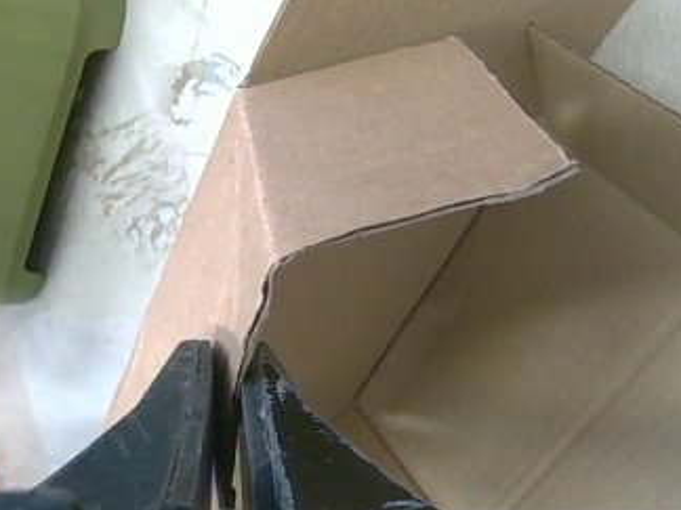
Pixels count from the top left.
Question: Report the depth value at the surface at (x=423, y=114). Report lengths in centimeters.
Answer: Looks like 14.3cm.

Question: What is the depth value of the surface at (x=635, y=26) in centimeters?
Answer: I'd estimate 20.7cm.

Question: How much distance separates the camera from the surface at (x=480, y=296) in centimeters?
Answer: 23.4cm, roughly.

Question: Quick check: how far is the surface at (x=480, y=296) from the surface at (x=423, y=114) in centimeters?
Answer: About 10.1cm apart.

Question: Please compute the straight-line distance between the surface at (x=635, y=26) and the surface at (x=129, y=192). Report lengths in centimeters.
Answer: I'd say 23.1cm.

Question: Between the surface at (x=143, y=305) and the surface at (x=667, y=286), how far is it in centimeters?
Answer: About 22.7cm, straight-line.

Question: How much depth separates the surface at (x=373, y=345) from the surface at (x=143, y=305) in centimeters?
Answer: Just about 11.3cm.

